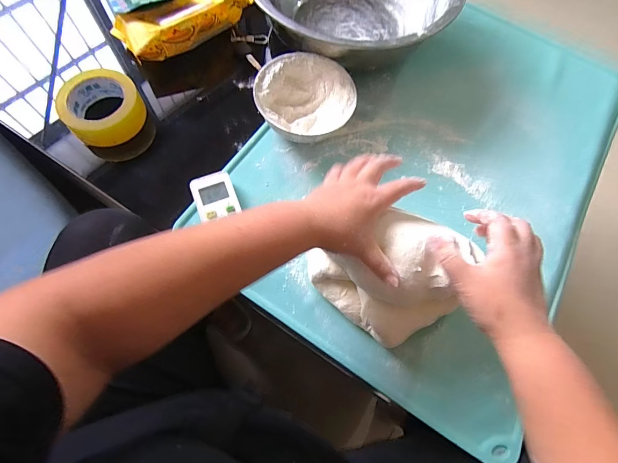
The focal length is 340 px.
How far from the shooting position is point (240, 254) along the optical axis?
27.5cm

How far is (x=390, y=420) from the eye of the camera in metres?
0.798

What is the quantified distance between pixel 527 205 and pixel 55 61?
2.609 metres

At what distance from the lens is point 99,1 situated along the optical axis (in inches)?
81.14

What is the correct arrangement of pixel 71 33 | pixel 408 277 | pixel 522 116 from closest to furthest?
pixel 408 277 < pixel 522 116 < pixel 71 33

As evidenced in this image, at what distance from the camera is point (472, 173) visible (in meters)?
0.520

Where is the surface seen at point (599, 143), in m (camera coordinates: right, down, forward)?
(0.478, -0.146, 0.558)

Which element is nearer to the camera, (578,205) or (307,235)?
(307,235)

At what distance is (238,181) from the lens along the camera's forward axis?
48.6 cm

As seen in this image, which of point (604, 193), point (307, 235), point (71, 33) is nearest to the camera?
point (307, 235)

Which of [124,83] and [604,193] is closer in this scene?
[124,83]

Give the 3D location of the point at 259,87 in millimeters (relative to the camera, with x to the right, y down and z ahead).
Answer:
(-71, -209, 479)

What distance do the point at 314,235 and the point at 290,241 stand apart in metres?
0.023

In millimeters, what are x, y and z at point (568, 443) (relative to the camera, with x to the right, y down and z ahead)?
(182, 149, 247)

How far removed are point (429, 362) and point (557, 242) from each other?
26.4 cm

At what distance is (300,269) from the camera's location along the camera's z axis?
451 mm

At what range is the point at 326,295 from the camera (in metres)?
0.427

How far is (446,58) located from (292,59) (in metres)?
0.288

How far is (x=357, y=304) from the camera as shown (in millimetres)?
410

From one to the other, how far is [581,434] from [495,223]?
167 millimetres

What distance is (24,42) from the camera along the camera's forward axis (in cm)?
190.0

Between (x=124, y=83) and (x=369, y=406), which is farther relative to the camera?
(x=369, y=406)

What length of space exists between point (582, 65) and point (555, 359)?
0.618 meters
